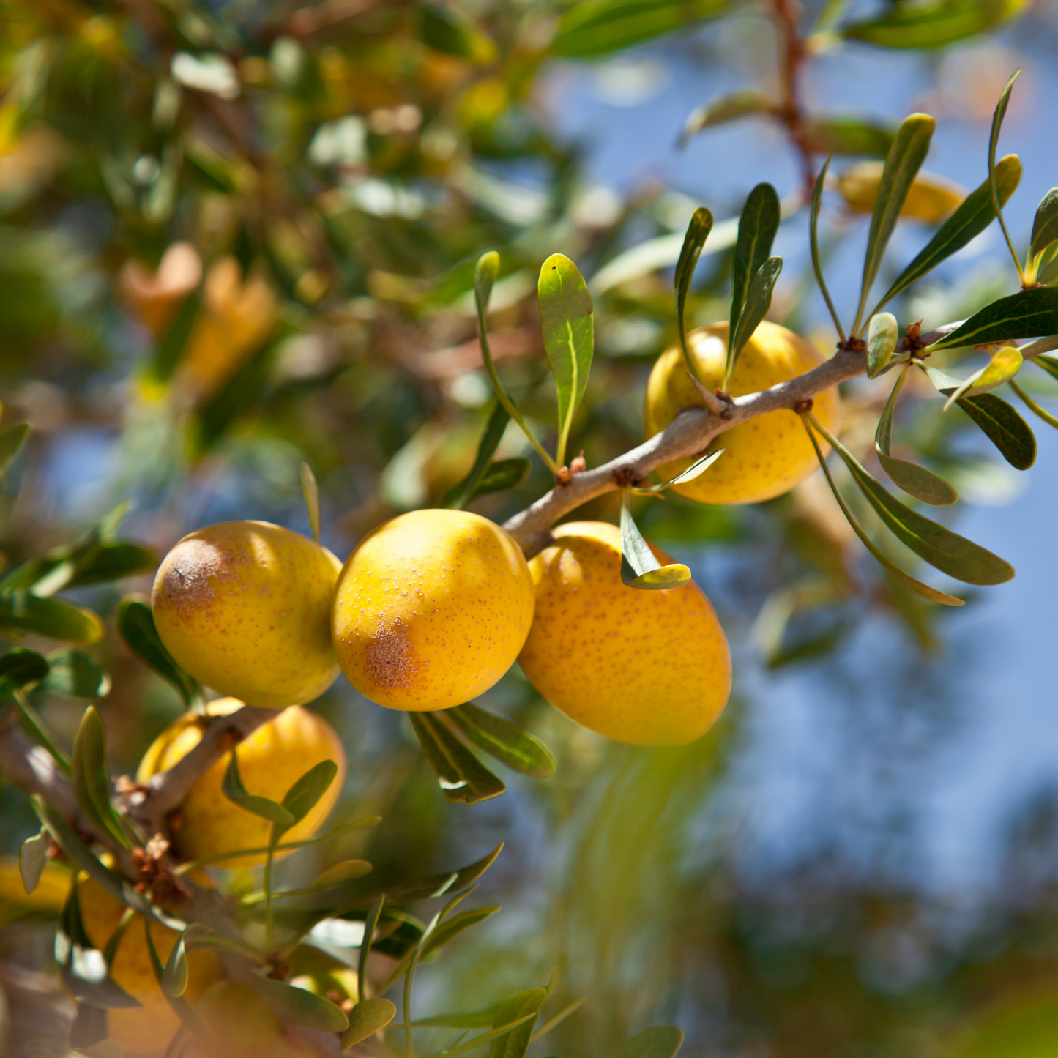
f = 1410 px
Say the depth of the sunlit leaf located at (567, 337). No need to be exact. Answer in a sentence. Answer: Judging by eye, the sunlit leaf located at (567, 337) is 182 mm from the camera.
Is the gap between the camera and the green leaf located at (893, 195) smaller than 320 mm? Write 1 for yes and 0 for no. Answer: 1
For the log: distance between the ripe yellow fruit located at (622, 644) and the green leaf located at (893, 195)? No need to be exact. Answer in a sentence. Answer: Going straight from the ripe yellow fruit located at (622, 644) to the green leaf located at (893, 195) covers 69 mm.
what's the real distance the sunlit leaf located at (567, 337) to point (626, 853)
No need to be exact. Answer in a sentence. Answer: The actual distance between the sunlit leaf located at (567, 337) and point (626, 853) is close to 67 mm.
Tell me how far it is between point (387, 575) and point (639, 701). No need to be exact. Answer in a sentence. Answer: Point (639, 701) lies at a distance from point (387, 575) of about 38 mm.
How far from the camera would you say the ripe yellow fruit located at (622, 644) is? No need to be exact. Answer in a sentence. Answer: From where the picture was taken, the ripe yellow fruit located at (622, 644) is about 180 mm away.
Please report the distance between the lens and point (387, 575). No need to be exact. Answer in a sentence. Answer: Seen from the camera, point (387, 575) lies at a depth of 168 mm.
